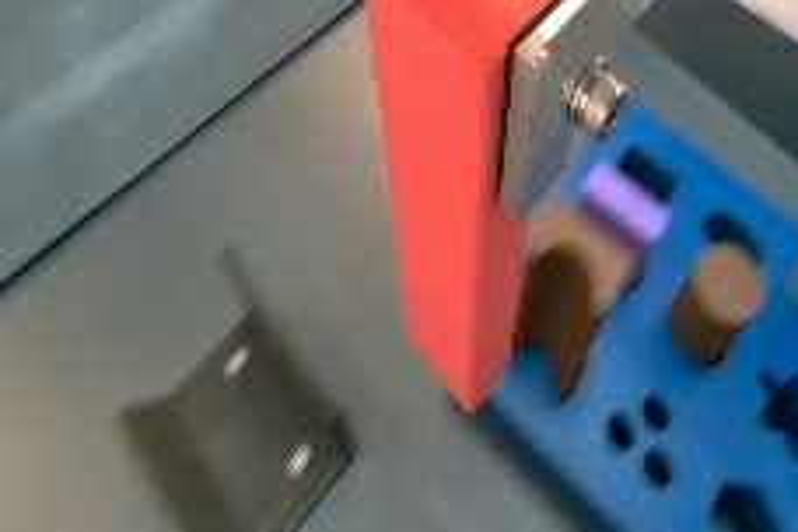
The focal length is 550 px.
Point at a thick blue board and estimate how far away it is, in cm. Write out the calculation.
Pixel: (670, 488)
Edge pixels: (581, 511), (794, 308)
Size in pixels = √((794 - 581)² + (511 - 308)²) = 294 px
Real size ≈ 18.7 cm
Distance from the camera = focal length · real size / size in pixels = 550 · 18.7 / 294 = 35.0 cm
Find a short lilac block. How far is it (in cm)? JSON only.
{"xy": [610, 197], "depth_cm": 35.4}
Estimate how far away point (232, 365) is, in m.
0.405
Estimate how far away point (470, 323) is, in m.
0.186
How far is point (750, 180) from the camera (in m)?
0.484
